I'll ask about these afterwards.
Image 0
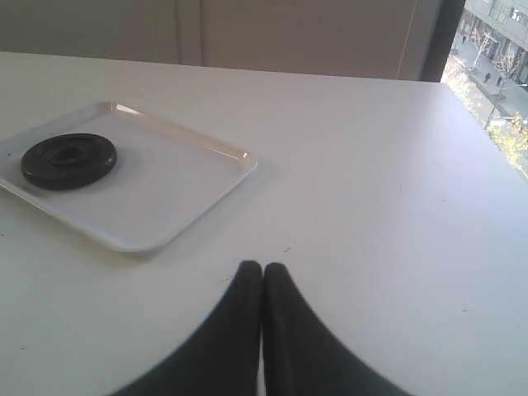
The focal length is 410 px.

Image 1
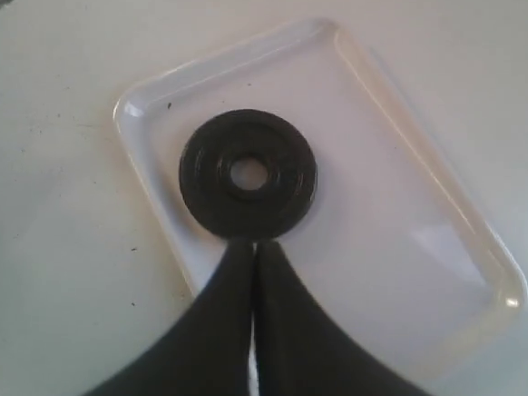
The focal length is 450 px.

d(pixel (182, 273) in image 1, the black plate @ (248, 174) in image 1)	7.5 centimetres
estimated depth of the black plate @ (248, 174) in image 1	29.3 centimetres
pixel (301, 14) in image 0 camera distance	74.7 centimetres
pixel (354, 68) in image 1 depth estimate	32.4 centimetres
